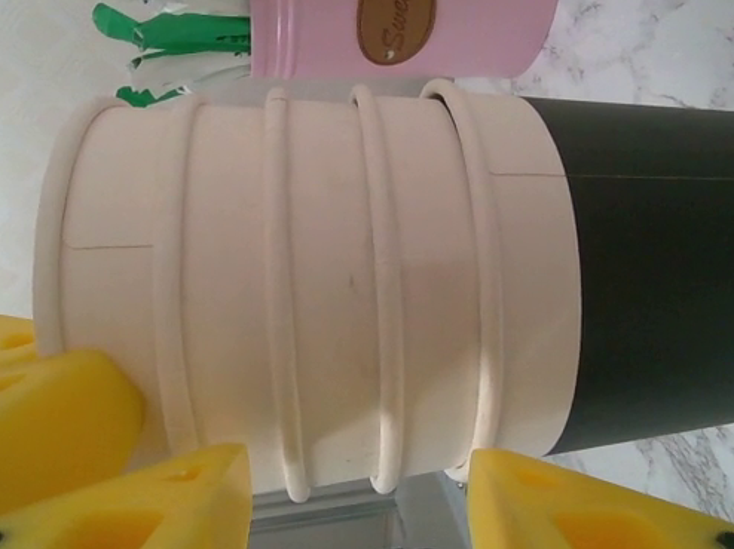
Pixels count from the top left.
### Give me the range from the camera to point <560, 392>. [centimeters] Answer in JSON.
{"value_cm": 10.5}

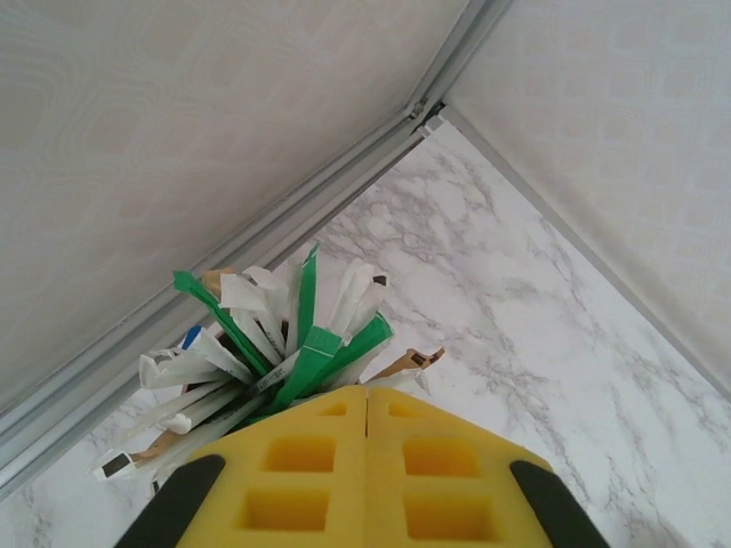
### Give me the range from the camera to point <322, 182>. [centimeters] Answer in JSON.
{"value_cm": 51.3}

